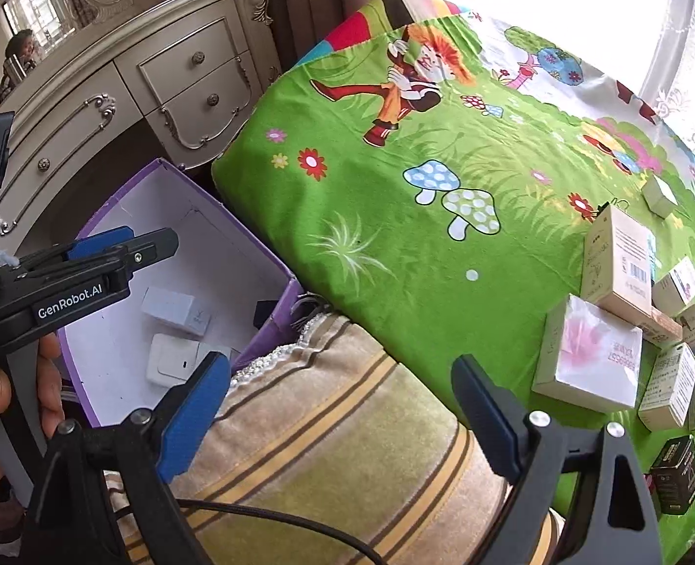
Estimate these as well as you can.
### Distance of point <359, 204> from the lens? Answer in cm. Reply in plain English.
Point <359, 204> lies at roughly 25.6 centimeters from the camera.

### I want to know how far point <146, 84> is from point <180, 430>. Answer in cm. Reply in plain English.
From point <146, 84> to point <180, 430> it is 61.2 centimeters.

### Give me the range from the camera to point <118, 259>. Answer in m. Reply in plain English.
In this image, the depth of point <118, 259> is roughly 0.106 meters.

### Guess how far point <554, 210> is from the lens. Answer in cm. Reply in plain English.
Relative to the camera, point <554, 210> sits at a depth of 24.3 centimeters.

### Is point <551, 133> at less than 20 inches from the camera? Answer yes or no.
Yes.

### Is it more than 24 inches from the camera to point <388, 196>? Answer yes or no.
No.

